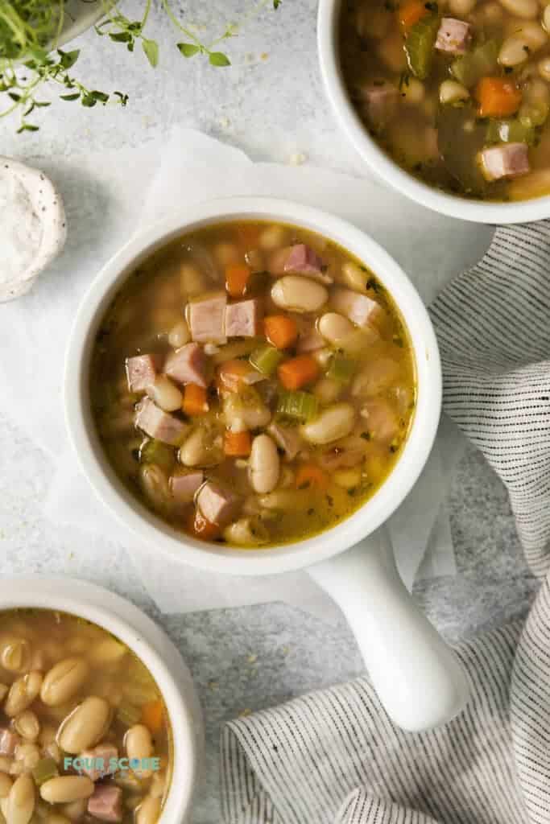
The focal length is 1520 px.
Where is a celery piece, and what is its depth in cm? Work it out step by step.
Location: (422, 45)
Endpoints: (416, 76), (428, 14)
Apparent size = √((428 - 416)² + (76 - 14)²) = 63 px
Physical size ≈ 2.1 cm
Depth = focal length · physical size / apparent size = 1520 · 2.1 / 63 = 50.7 cm
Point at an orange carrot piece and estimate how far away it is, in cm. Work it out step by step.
Location: (497, 97)
Endpoints: (476, 93), (520, 101)
Apparent size = √((520 - 476)² + (101 - 93)²) = 45 px
Physical size ≈ 1.5 cm
Depth = focal length · physical size / apparent size = 1520 · 1.5 / 45 = 50.7 cm
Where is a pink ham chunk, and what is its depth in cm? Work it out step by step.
Location: (160, 423)
Endpoints: (136, 407), (182, 439)
Apparent size = √((182 - 136)² + (439 - 407)²) = 56 px
Physical size ≈ 1.9 cm
Depth = focal length · physical size / apparent size = 1520 · 1.9 / 56 = 51.6 cm
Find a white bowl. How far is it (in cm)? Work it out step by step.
Location: (370, 559)
Endpoints: (151, 230), (444, 720)
Apparent size = √((444 - 151)² + (720 - 230)²) = 571 px
Physical size ≈ 18.9 cm
Depth = focal length · physical size / apparent size = 1520 · 18.9 / 571 = 50.3 cm
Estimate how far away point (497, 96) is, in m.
0.509
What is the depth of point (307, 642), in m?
0.579
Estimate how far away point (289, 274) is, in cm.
51.0
